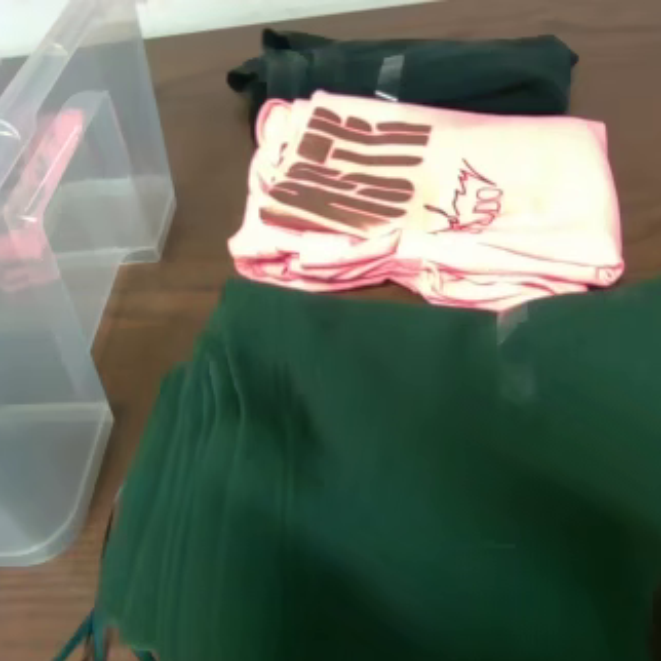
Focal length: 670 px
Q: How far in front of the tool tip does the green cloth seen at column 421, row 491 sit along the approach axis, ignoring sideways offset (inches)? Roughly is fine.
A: About 4 inches along the axis.
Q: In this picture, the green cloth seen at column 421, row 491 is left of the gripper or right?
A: Pretty sure it's right.
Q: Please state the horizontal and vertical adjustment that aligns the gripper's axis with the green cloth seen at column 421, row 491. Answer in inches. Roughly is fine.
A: In the gripper frame, pointing the fingers straight at the green cloth seen at column 421, row 491 calls for a shift of 1 inch to the right and 2 inches down.
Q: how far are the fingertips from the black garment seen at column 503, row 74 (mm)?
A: The fingertips are 365 millimeters from the black garment seen at column 503, row 74.
